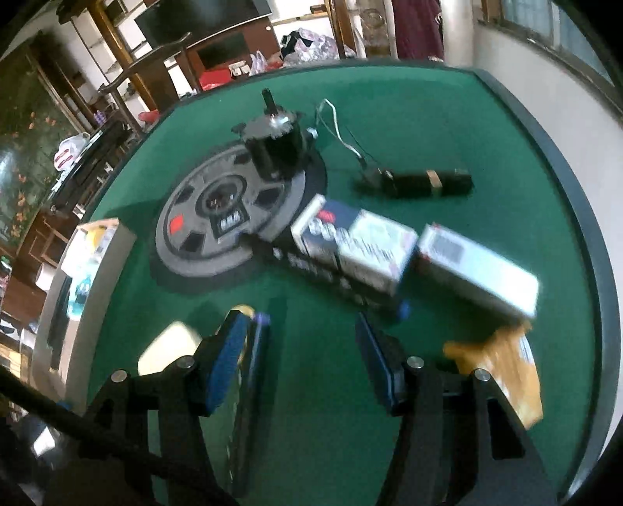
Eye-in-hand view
Locate a grey-white carton with one point. Not visible? Then just say 'NOT_FOUND'.
Answer: (475,269)
If I'm looking through this camera, how far away is the spot at pixel (402,139) in inches?
Answer: 8.9 inches
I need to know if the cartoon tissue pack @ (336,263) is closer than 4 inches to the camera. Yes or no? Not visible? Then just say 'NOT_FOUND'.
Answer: NOT_FOUND
The shaft @ (268,102) or the spot at pixel (421,88): which one is nearer the camera? Not visible? Then just say 'NOT_FOUND'.
Answer: the shaft @ (268,102)
Locate a long black pen-like stick and estimate the distance from the camera (inches). Not visible? Then just say 'NOT_FOUND'.
Answer: (252,374), 5.7 inches
